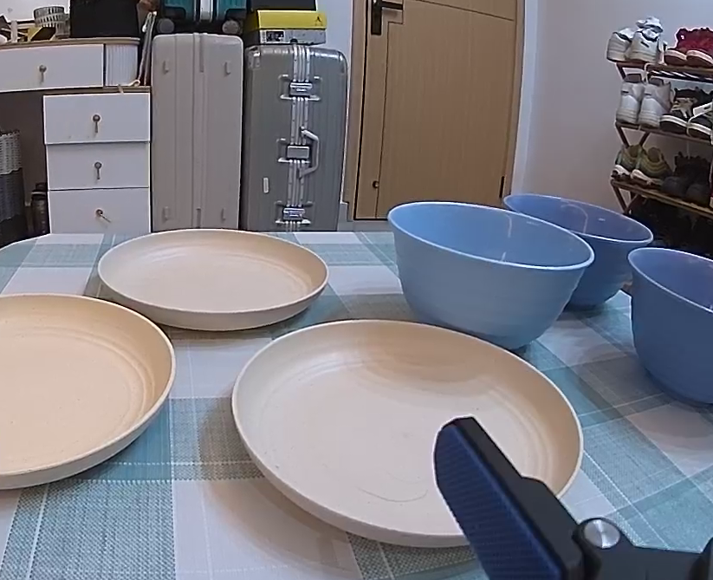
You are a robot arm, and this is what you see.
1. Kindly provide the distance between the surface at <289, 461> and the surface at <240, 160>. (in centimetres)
~193.4 centimetres
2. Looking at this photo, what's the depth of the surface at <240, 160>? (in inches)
It's about 82.5 inches away.
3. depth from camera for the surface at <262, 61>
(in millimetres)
1961 millimetres, roughly.
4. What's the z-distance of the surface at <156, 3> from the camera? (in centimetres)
Estimated at 200.7 centimetres.
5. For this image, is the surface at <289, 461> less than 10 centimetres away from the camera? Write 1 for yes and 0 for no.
0
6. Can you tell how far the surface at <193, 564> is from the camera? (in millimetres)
It's 245 millimetres away.
